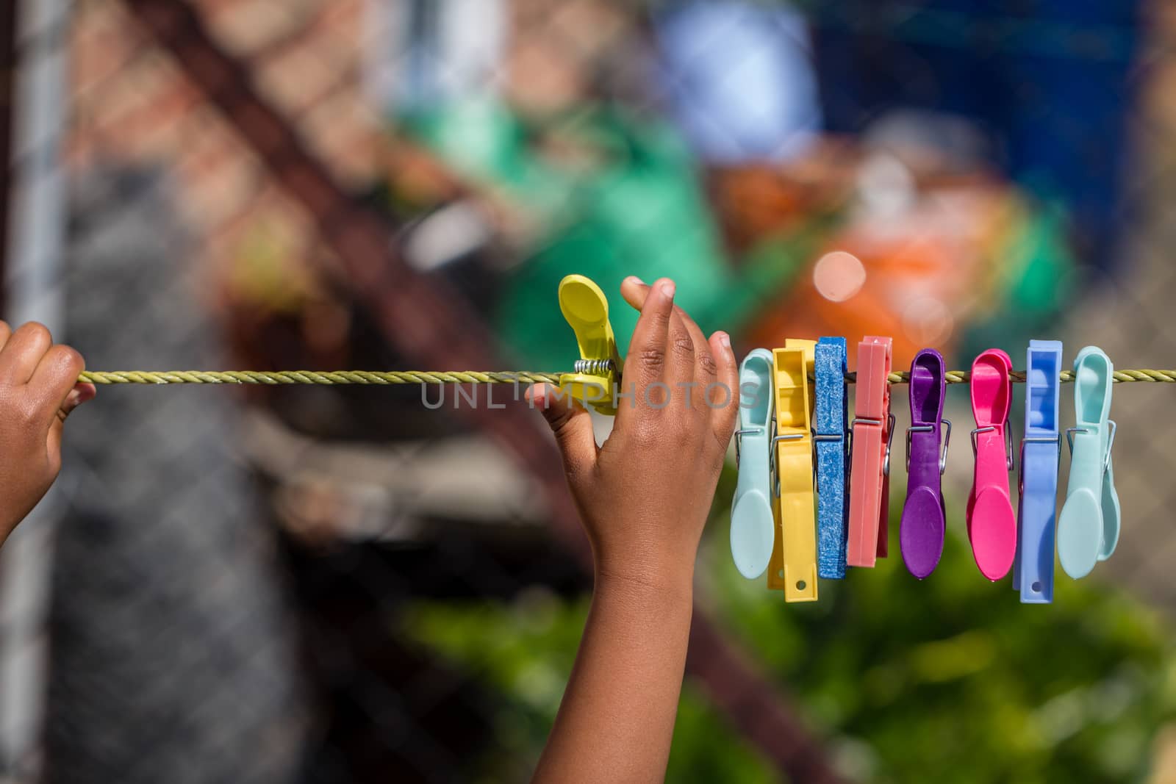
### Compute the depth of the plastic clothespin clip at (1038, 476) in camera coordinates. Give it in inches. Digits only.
16.5

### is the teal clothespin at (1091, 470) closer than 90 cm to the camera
yes

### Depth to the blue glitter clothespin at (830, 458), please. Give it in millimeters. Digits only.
420

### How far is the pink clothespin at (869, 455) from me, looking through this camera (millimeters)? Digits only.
416

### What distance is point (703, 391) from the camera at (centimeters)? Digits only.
41.3

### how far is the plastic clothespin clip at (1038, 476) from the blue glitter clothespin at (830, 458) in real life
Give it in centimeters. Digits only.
6.5

